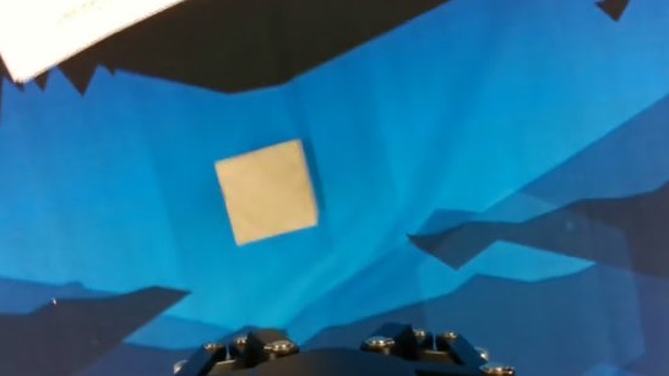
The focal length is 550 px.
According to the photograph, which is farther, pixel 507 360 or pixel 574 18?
pixel 507 360

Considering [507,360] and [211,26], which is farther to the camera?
[507,360]

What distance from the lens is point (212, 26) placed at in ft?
1.384

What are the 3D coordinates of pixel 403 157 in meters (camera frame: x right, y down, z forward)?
(0.054, -0.024, 0.434)

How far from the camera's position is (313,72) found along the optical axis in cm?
42.6

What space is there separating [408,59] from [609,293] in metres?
0.248

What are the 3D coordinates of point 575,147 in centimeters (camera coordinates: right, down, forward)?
(18.9, -3.2, 43.5)

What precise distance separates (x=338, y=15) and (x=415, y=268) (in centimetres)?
20.7

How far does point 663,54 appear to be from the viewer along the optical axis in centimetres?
42.7

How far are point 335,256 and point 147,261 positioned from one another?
0.149m

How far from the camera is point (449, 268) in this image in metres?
0.445

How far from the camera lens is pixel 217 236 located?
1.443 feet

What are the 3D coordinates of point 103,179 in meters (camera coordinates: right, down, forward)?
(-0.180, -0.007, 0.434)

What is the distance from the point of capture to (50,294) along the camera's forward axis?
444mm

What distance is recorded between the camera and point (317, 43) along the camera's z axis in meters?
0.424

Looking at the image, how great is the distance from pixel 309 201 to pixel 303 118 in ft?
0.267

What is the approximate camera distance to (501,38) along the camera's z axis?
0.425 meters

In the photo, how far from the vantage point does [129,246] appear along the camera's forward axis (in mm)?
440

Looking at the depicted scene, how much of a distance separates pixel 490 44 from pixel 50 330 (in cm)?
41.4

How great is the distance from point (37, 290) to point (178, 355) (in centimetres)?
12.3
